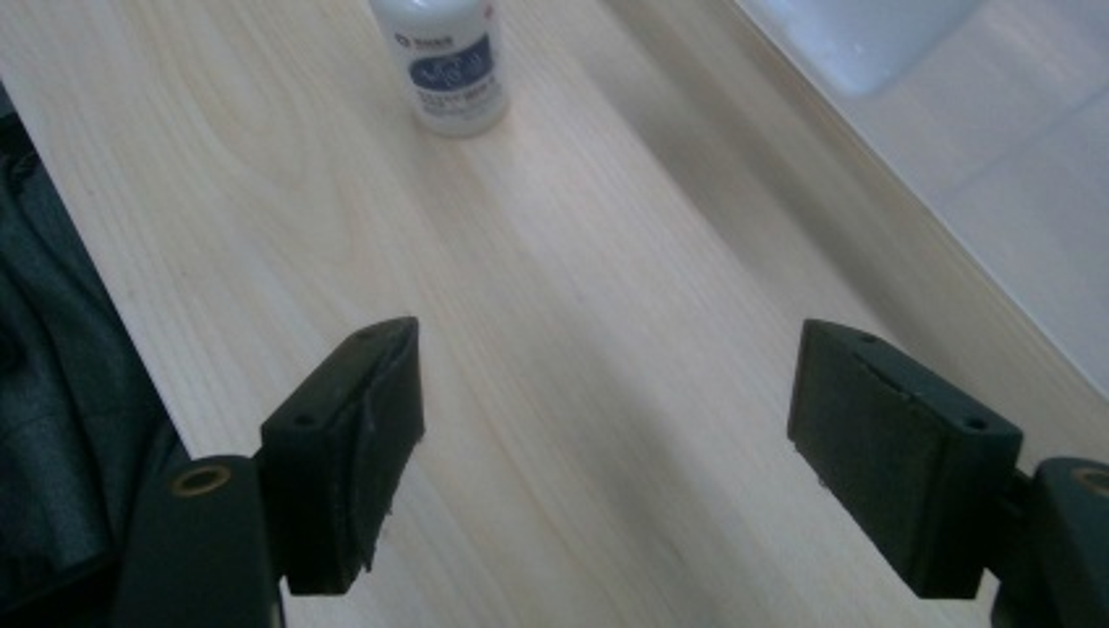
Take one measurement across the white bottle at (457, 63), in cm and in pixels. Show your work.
Real size ≈ 2.7 cm
Endpoints: (400, 70), (501, 59)
Size in the image = √((501 - 400)² + (70 - 59)²) = 102 px
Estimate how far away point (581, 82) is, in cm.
17.9
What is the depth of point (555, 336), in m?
0.16
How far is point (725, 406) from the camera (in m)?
0.15
